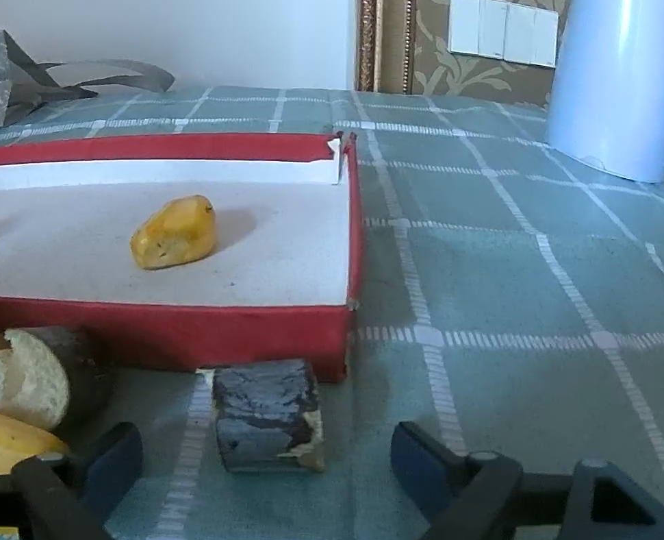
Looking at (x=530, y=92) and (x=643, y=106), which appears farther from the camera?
(x=530, y=92)

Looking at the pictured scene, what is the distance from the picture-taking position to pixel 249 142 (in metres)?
0.328

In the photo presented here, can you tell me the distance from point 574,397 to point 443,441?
64 millimetres

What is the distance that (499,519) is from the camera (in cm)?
7.2

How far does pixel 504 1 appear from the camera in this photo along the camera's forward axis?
63.7cm

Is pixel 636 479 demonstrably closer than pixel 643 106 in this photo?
Yes

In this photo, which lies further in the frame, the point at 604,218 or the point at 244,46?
the point at 244,46

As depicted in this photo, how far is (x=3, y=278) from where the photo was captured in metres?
0.229

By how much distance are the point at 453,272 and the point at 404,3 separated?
0.524 m

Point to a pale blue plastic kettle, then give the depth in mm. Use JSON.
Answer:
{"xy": [632, 58], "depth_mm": 399}

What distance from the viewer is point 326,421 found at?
17.1cm

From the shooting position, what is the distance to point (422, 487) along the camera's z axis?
0.371 feet

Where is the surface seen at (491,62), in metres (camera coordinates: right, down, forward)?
(0.239, -0.303, 0.684)

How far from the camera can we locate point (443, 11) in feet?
2.115

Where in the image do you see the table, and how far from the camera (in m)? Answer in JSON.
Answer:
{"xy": [591, 298], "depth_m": 0.249}

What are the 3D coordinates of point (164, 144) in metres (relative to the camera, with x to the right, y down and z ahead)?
(-0.112, -0.087, 0.328)

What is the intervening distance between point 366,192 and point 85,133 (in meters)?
0.296

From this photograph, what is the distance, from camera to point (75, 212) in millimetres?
293

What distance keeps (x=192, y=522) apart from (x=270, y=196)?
0.219m
